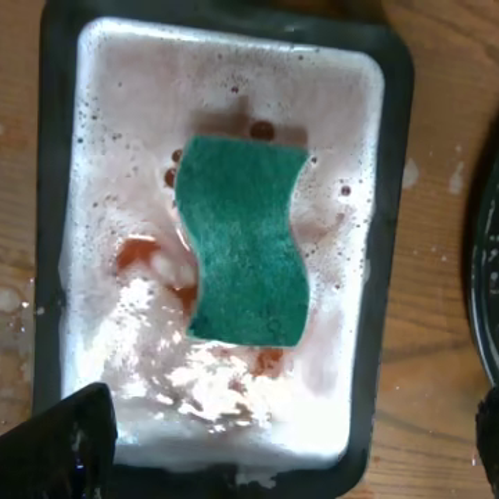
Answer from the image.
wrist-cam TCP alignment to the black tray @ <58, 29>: left by 12.0 centimeters / up by 7.3 centimeters
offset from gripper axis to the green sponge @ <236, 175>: left by 3.3 centimeters / up by 0.1 centimeters
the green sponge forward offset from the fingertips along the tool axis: 16.7 centimeters
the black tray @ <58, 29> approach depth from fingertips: 17.9 centimeters
